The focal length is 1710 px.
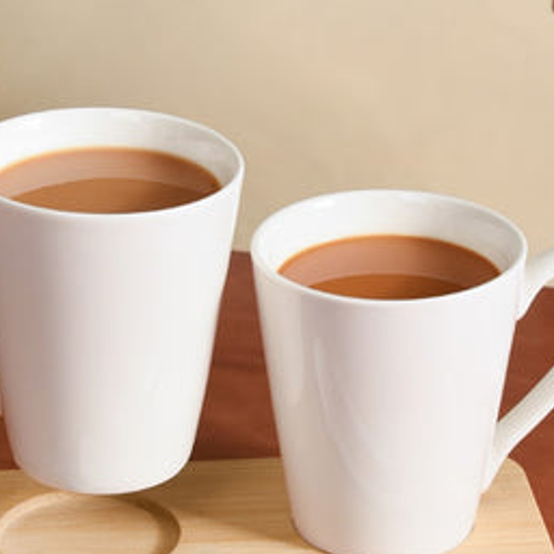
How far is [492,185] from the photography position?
7.16 feet

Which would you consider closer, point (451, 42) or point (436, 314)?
point (436, 314)

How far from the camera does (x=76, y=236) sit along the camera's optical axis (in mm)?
704

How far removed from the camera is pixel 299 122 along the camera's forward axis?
7.15ft

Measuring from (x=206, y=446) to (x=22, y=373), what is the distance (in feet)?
0.59

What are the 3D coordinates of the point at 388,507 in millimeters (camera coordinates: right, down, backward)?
(50, 104, -775)

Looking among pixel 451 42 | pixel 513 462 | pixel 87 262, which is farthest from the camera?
pixel 451 42

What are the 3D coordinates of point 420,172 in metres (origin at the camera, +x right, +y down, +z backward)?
(0.18, -0.13, -2.19)

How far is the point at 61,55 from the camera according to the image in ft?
7.22

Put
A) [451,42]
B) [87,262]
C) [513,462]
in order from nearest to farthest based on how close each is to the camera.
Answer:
[87,262]
[513,462]
[451,42]

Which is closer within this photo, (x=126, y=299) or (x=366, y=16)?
(x=126, y=299)

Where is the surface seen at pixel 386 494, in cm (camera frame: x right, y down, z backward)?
(5, 10, -77)

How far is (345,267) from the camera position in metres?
0.78

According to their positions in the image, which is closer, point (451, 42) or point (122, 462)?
point (122, 462)

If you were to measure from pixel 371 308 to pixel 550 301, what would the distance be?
15.7 inches

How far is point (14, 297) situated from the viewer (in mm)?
737

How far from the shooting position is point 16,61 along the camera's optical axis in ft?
7.26

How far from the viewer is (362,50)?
2.14 m

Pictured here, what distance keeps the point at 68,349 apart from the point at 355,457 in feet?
0.45

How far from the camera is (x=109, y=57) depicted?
219 cm

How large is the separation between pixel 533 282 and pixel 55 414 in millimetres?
223

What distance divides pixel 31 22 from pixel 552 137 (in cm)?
68

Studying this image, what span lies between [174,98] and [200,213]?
4.91 ft
